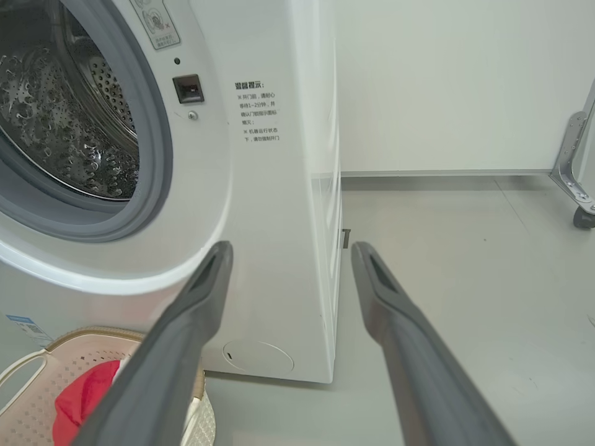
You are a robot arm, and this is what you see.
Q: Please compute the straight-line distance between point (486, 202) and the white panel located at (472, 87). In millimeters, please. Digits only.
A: 320
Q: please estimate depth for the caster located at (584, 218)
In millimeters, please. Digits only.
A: 728
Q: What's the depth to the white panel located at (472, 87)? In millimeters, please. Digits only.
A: 733
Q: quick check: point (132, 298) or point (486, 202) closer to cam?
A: point (132, 298)
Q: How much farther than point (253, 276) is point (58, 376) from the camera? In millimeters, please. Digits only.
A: 99
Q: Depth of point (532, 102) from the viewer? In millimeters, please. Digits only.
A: 733
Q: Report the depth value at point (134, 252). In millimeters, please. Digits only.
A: 371
